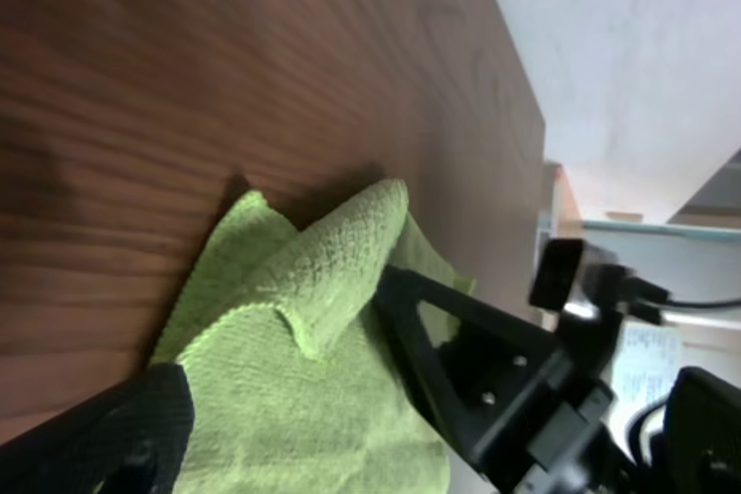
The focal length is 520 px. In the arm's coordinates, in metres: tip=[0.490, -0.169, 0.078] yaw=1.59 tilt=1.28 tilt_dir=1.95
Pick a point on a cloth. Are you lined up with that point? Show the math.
Cloth: at (269, 267)
Going straight down, the gripper lands at: (69, 333)
Error right in the picture: about 0.061 m
Error up in the picture: about 0.004 m
Picture right, in the arm's axes = (cos(yaw), sin(yaw)) = (cos(1.59), sin(1.59)) = (-0.019, 1.000)
Picture up, in the arm's axes = (-sin(yaw), cos(yaw)) = (-1.000, -0.019)
Move = error right * picture right + error up * picture up = 0.061 * (-0.019, 1.000) + 0.004 * (-1.000, -0.019) = (-0.005, 0.061) m
New position = tip + move = (0.490, -0.169) + (-0.005, 0.061) = (0.485, -0.108) m
Length of the move = sqrt((-0.005)^2 + 0.061^2) = 0.061 m
Lined up (within 0.02 m)? 0.061 >= 0.02, so no
